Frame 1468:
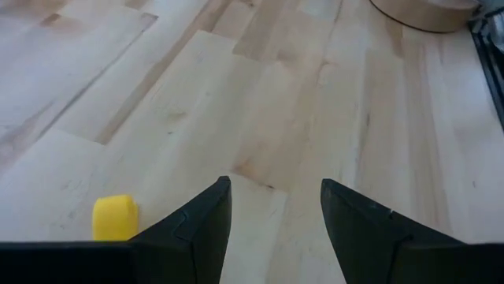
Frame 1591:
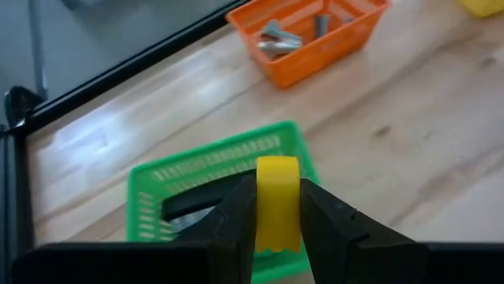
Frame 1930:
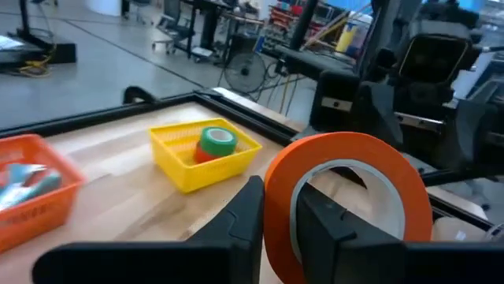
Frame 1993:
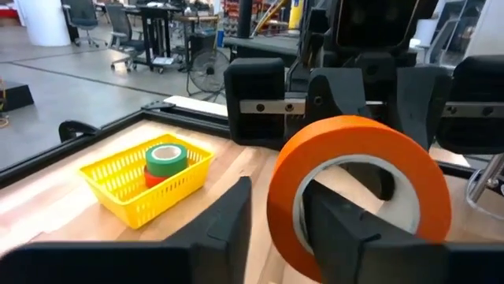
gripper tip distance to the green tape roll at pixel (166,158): 30.4 cm
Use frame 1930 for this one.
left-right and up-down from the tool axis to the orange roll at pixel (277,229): 0.2 cm left, 0.4 cm down
